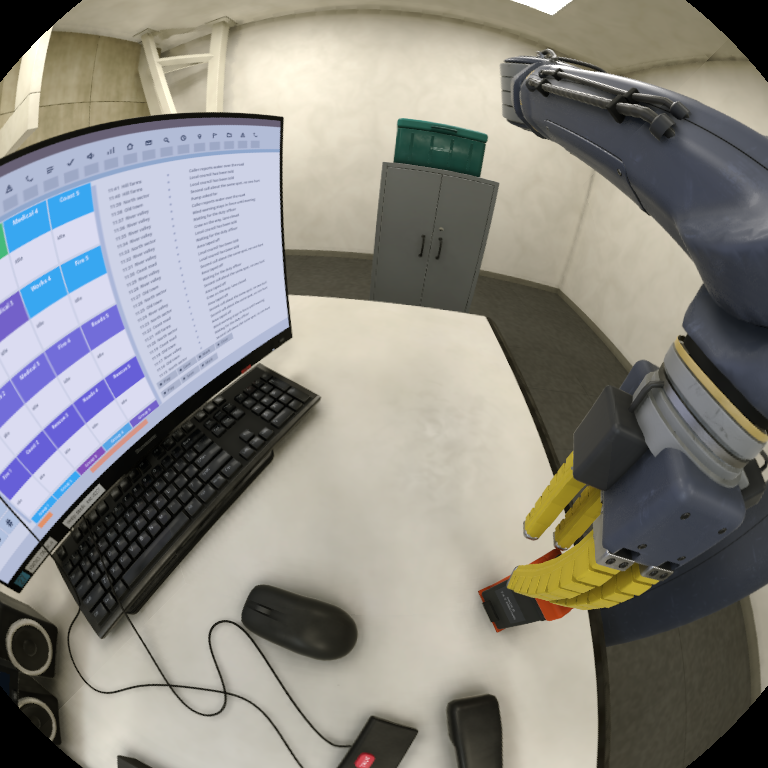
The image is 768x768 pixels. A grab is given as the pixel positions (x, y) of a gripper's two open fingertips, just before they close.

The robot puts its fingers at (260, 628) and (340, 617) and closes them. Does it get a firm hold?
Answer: No

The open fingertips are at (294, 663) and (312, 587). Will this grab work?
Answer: Yes

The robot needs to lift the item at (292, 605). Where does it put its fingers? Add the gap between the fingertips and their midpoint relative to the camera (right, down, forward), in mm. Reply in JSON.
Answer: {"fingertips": [[287, 658], [312, 589]], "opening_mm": 81, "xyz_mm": [-81, 230, 208]}

